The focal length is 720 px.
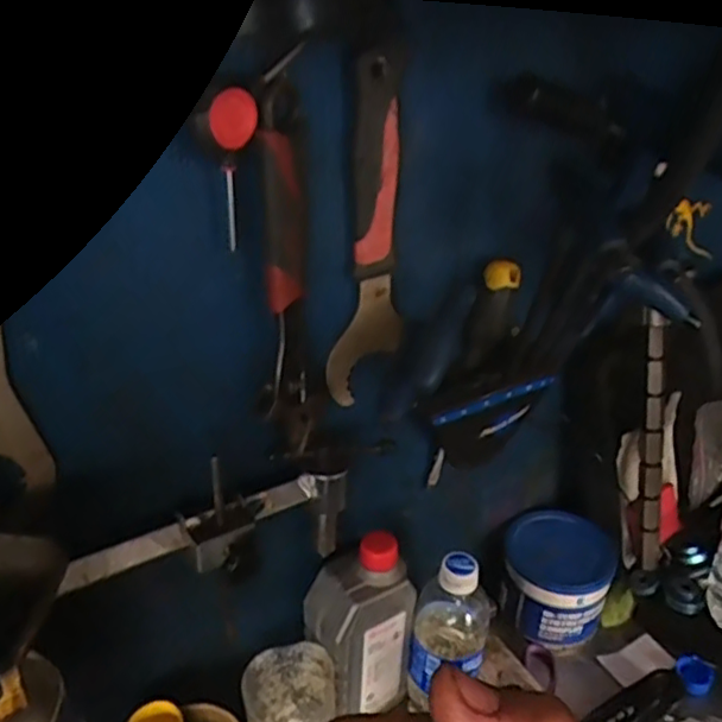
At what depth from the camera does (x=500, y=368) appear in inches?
22.03

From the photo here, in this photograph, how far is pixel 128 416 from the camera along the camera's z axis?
45.0cm

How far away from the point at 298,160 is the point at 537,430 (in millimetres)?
395

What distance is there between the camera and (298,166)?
0.420 metres

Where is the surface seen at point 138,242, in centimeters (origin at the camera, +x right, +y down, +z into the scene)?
(-12.7, -6.8, 41.4)

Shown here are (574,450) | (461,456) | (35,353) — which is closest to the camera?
(35,353)

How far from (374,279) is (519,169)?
13.2 centimetres

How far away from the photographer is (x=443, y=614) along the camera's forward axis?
651 millimetres

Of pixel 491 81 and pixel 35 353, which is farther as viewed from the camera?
pixel 491 81

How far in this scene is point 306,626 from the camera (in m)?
0.597

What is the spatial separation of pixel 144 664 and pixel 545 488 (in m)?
0.412

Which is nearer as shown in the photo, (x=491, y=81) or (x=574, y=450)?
(x=491, y=81)

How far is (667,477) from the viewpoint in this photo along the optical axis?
29.74 inches

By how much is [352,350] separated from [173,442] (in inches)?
5.57

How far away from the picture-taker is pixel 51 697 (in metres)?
0.398

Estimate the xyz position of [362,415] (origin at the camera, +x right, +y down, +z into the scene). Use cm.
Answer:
(0.1, 4.1, 54.5)

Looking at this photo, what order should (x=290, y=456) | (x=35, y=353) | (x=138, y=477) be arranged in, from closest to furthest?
1. (x=35, y=353)
2. (x=138, y=477)
3. (x=290, y=456)

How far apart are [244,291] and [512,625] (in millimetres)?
460

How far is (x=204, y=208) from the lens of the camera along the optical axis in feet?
1.357

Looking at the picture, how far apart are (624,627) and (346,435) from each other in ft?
1.265

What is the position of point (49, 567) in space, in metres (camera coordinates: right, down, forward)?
(-0.163, 0.108, 0.378)

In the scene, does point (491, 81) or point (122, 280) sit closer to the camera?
point (122, 280)

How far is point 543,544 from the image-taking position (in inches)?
26.93
